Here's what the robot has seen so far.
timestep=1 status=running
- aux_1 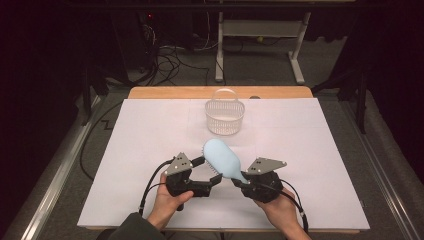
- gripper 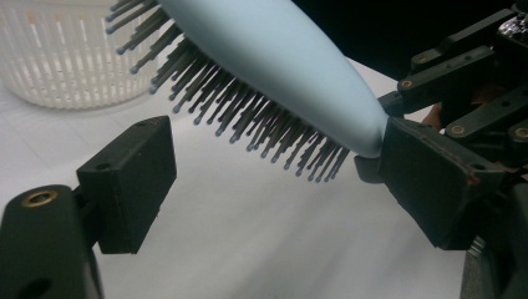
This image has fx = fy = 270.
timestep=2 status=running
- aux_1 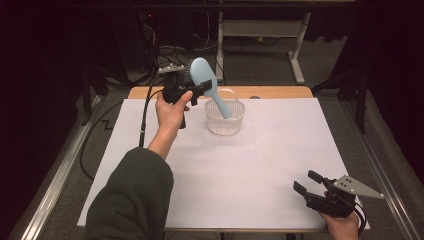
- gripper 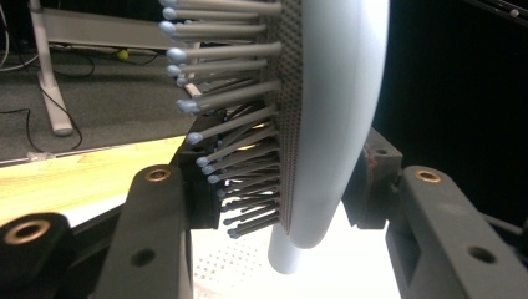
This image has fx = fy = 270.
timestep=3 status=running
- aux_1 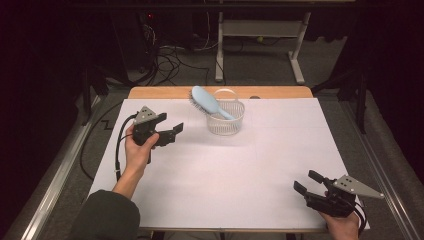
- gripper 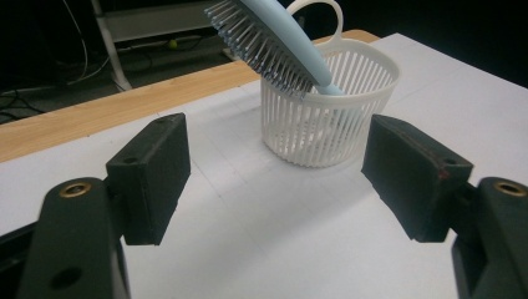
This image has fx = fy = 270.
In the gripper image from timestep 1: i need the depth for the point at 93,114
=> 0.234 metres
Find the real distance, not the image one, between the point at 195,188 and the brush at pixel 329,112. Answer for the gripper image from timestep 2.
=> 0.049 metres
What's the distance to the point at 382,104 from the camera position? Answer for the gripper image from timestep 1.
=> 0.152 metres
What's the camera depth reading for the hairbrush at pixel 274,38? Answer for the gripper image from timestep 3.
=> 0.176 metres
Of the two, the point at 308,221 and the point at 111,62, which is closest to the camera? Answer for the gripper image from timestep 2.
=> The point at 308,221
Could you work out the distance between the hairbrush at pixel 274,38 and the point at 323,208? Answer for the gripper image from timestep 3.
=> 0.156 metres
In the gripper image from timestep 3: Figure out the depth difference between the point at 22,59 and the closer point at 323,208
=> 0.983 metres
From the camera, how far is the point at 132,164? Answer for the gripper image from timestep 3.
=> 0.072 metres
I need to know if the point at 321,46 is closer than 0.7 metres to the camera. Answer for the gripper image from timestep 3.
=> Yes
